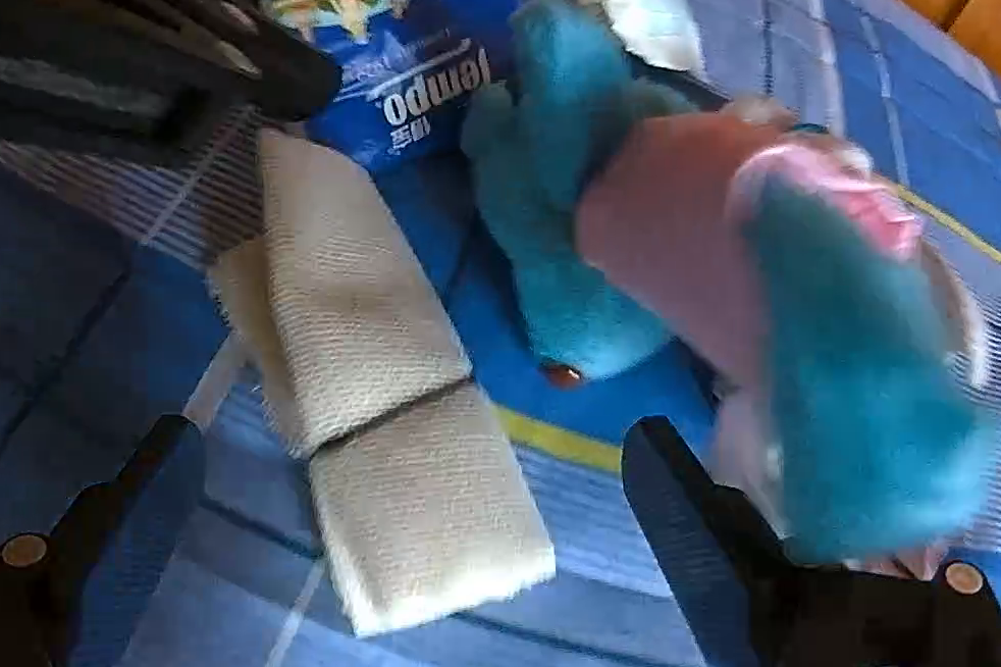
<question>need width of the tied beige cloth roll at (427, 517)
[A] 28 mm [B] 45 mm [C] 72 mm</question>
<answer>B</answer>
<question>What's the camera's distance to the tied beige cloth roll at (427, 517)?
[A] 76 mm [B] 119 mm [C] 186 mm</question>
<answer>B</answer>
